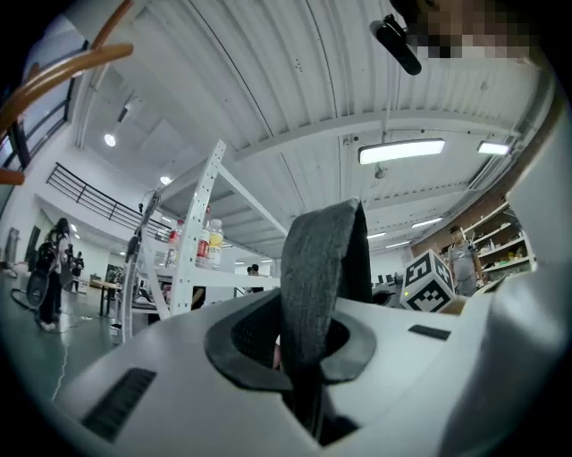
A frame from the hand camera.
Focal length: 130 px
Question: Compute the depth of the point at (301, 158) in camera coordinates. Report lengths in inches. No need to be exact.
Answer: 67in.

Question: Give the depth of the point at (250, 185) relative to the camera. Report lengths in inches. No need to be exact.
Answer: 84in.

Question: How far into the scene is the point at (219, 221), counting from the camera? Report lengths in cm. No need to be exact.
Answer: 50cm.

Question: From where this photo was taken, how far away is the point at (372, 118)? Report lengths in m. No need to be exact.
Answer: 1.02m.

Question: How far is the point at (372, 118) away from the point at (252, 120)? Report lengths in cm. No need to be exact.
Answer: 125cm.

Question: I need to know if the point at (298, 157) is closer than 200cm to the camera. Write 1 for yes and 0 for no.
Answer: 1

